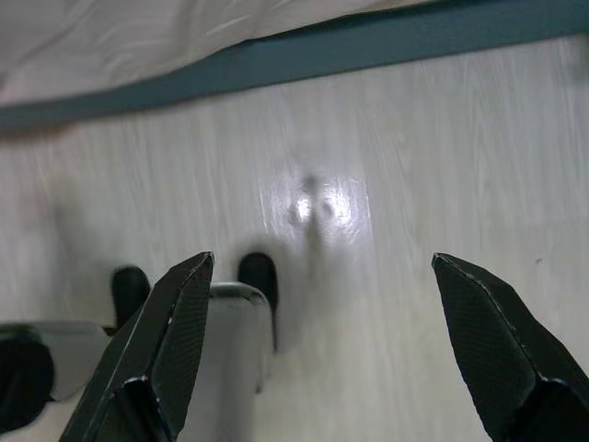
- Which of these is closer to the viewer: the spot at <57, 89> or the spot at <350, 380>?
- The spot at <57, 89>
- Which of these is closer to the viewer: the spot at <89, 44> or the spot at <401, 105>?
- The spot at <89, 44>
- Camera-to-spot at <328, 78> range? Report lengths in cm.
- 64.0 cm
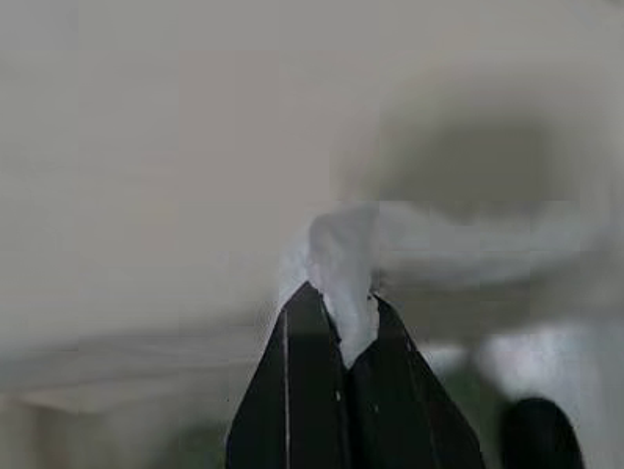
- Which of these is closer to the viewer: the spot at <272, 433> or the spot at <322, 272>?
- The spot at <272, 433>
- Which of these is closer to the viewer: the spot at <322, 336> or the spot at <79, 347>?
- The spot at <322, 336>
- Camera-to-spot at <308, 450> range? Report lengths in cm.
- 7.0 cm
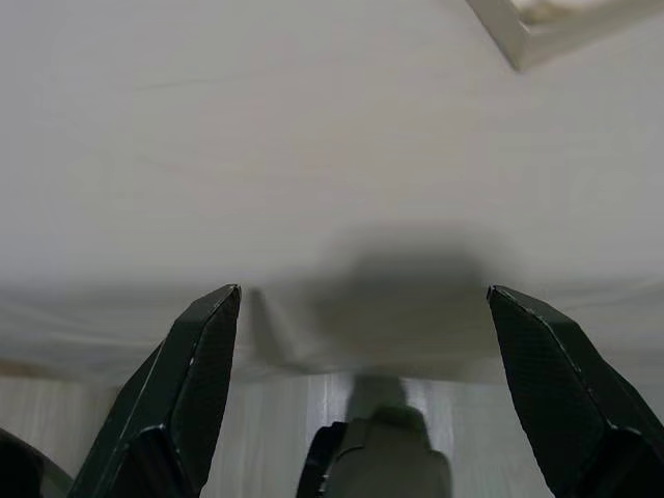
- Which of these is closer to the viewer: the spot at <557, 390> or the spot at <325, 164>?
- The spot at <557, 390>
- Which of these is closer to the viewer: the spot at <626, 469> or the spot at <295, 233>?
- The spot at <626, 469>
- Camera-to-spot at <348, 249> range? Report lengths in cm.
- 11.2 cm
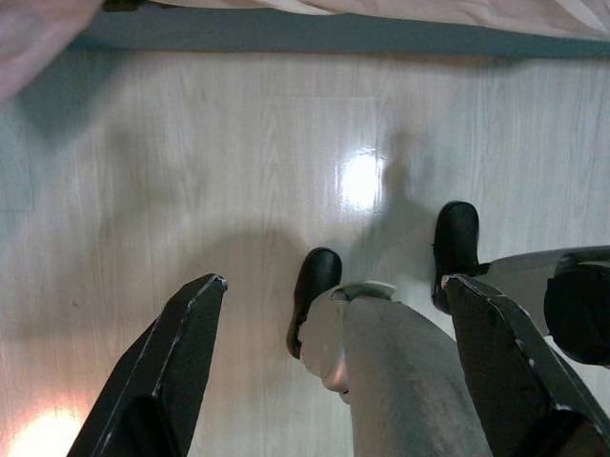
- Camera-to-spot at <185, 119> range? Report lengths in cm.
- 60.6 cm
